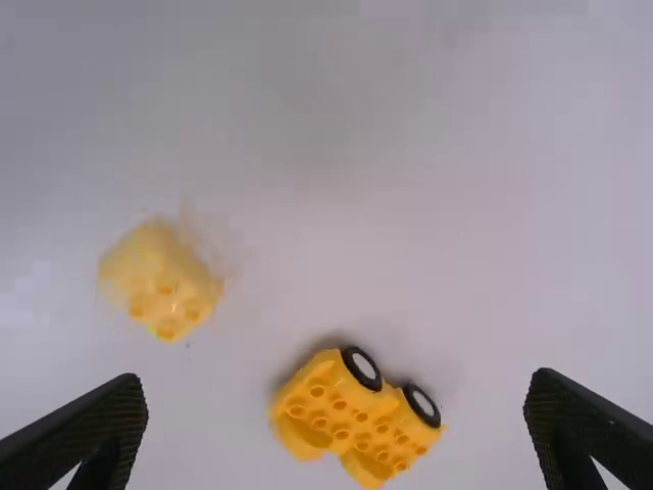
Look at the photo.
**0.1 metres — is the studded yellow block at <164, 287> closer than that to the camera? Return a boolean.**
False

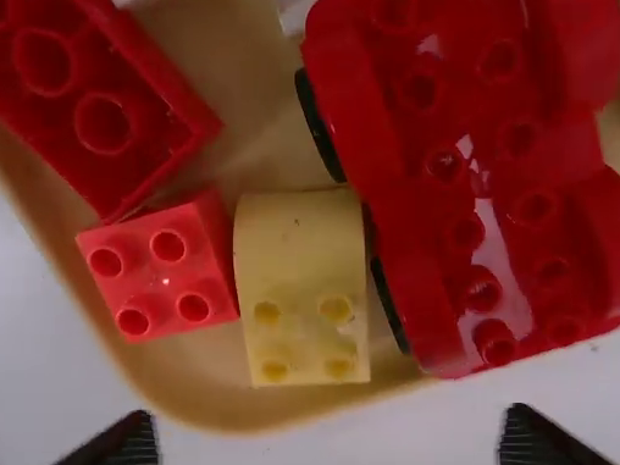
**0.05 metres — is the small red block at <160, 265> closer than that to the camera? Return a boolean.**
False

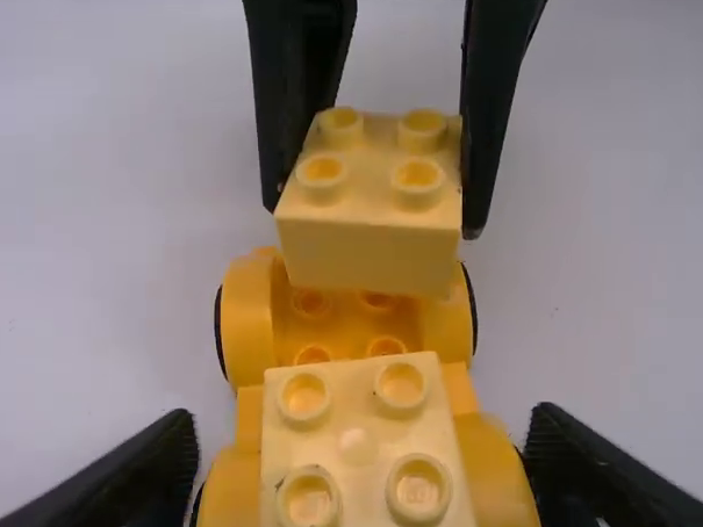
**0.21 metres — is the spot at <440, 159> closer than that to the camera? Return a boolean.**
True

